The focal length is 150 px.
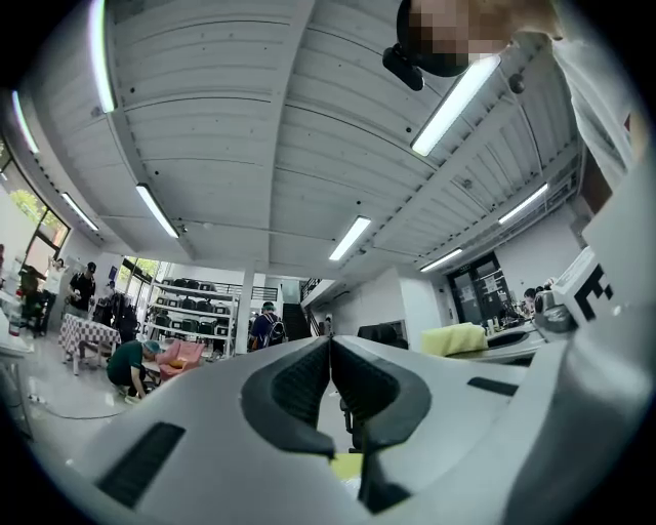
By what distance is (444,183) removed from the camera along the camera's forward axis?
1607mm

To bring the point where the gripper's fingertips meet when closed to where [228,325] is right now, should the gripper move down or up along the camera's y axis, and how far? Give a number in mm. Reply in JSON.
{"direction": "down", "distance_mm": 1201}

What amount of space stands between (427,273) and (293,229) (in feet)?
13.567

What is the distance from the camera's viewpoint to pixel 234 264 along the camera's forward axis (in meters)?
3.398

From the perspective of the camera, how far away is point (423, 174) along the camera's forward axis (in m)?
1.697

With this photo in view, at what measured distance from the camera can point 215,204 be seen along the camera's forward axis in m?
1.966

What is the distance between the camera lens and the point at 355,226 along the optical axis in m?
2.037

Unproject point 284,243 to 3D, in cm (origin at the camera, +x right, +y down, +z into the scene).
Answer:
(-86.7, -34.6, 305.2)

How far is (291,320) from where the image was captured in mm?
6244

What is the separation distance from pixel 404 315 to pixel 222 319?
157.93 inches

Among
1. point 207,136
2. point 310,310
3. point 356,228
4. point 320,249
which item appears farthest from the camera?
point 310,310

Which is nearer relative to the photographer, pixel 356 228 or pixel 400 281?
pixel 356 228

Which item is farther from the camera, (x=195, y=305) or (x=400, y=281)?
(x=400, y=281)

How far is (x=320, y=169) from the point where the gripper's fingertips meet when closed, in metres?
1.935

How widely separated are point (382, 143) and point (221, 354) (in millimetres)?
4001

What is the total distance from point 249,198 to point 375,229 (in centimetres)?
215.0

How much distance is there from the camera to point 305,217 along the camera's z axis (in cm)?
242.4

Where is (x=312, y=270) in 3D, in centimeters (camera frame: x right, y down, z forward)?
(-40.5, 25.3, 407.3)

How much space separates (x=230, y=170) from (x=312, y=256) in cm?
244.0

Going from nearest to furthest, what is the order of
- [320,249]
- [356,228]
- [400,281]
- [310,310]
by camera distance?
[356,228] → [320,249] → [400,281] → [310,310]

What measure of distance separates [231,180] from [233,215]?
0.689 meters

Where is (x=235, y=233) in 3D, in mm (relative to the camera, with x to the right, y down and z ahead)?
(-1718, -512, 2625)

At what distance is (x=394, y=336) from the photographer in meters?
1.193

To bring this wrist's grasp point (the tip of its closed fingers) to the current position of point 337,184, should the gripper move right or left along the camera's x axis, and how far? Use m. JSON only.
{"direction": "right", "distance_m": 0.125}

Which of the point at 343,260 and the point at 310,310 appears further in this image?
the point at 310,310

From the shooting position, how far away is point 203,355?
80.64 inches

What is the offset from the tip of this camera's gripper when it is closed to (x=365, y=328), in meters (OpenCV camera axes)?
(0.333, 0.558, 1.195)
